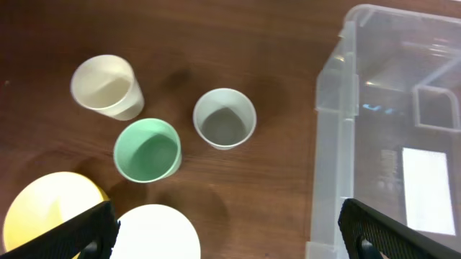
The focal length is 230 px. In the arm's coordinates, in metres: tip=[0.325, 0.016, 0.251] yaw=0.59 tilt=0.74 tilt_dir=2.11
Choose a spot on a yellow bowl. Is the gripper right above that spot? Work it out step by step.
Yellow bowl: at (61, 194)
Going straight down, the gripper lands at: (222, 202)
Offset right in the picture ≈ -0.230 m
Offset up in the picture ≈ 0.009 m
Picture right, in the arm's axes = (cos(yaw), sin(yaw)) = (cos(0.59), sin(0.59)) = (0.831, 0.556)
Picture up, in the arm's axes = (-sin(yaw), cos(yaw)) = (-0.556, 0.831)
Move = offset right × picture right + offset up × picture up = -0.230 × (0.831, 0.556) + 0.009 × (-0.556, 0.831) = (-0.196, -0.120) m
Goal = tip + move = (0.325, 0.016) + (-0.196, -0.120) = (0.129, -0.104) m
Length of the move = √((-0.196)² + (-0.120)²) = 0.230 m
Lined up (within 0.02 m)? 0.230 ≥ 0.02, so no
